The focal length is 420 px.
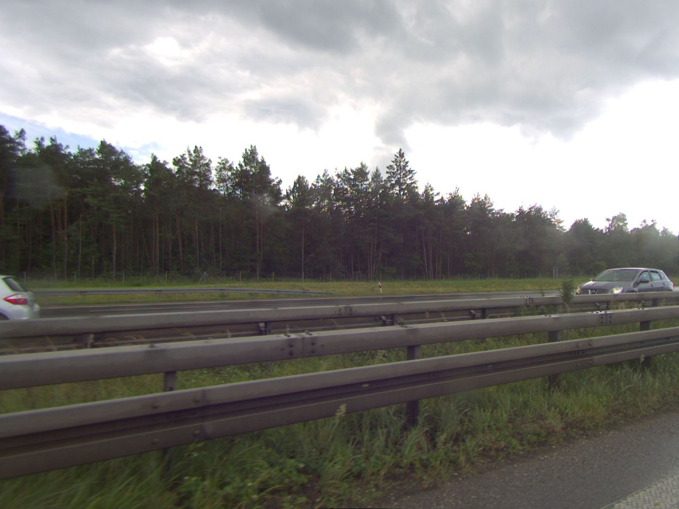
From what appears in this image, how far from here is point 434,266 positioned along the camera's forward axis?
203 ft

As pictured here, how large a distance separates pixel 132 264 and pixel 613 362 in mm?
48625

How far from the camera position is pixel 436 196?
60.9 meters

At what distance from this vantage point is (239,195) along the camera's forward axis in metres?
51.5

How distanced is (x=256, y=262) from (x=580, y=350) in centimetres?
4722

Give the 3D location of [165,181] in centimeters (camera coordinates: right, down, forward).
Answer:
(-1748, -706, 4305)

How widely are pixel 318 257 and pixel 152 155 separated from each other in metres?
20.6

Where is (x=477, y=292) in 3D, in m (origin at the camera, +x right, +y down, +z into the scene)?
(2.41, 0.64, 7.18)

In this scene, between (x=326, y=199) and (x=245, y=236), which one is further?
(x=326, y=199)

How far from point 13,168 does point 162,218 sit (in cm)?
1283

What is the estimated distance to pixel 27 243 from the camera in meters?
40.4

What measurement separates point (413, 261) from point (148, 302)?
187ft

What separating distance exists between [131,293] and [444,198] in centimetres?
6114

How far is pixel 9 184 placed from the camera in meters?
43.7

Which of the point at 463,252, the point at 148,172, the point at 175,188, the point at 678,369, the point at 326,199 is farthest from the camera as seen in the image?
the point at 463,252

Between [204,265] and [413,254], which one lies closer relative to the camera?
[204,265]

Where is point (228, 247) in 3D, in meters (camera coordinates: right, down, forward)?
(-12.83, -0.77, 49.20)

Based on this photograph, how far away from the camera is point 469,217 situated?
2682 inches

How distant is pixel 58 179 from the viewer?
43102mm

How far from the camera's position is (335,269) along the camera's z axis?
5278 centimetres

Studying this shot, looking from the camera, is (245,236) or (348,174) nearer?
(245,236)

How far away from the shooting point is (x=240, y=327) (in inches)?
219

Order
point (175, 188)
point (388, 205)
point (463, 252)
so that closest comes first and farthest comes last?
point (175, 188)
point (388, 205)
point (463, 252)
